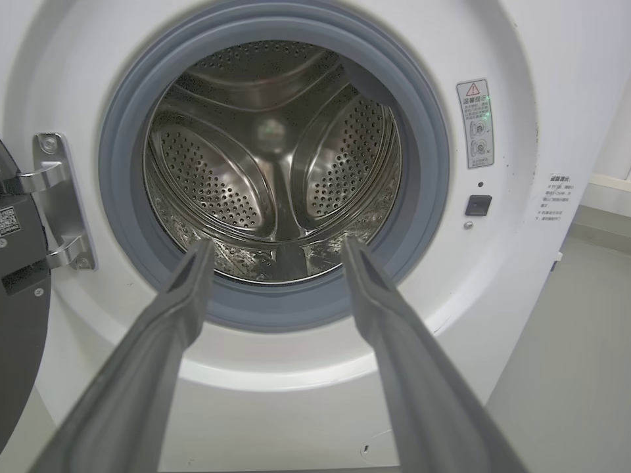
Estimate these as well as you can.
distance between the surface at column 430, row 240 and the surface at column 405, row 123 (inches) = 5.1
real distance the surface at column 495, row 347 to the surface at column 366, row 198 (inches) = 15.6
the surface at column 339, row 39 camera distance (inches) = 10.1
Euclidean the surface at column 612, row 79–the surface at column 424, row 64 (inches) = 6.4
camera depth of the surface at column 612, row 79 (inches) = 11.2
